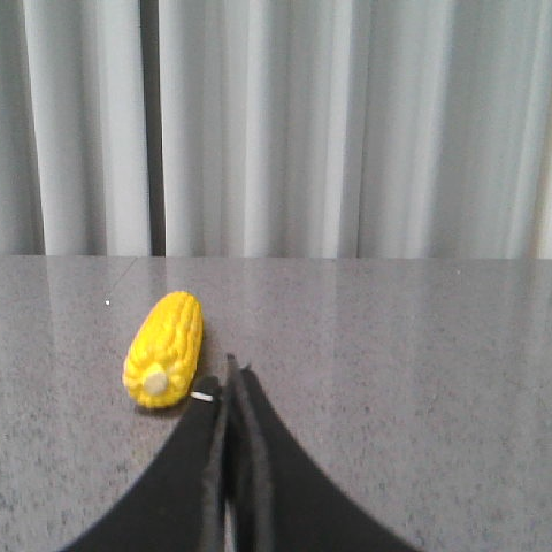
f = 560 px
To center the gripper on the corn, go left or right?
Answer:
Left
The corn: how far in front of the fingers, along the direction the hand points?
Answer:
22.5 cm
